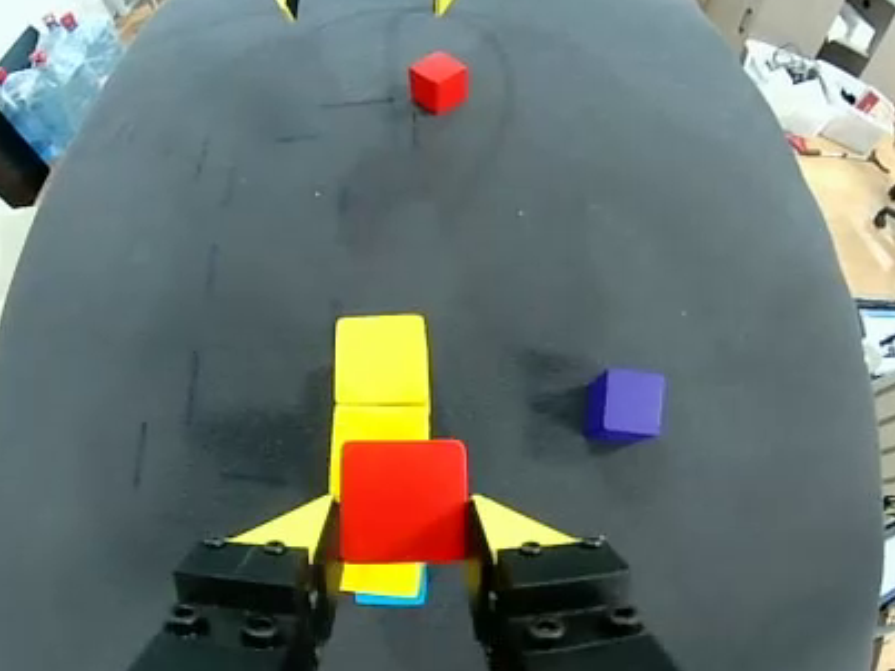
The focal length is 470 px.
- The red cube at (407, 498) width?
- Approximately 0.031 meters
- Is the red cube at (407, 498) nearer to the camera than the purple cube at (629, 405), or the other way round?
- The red cube
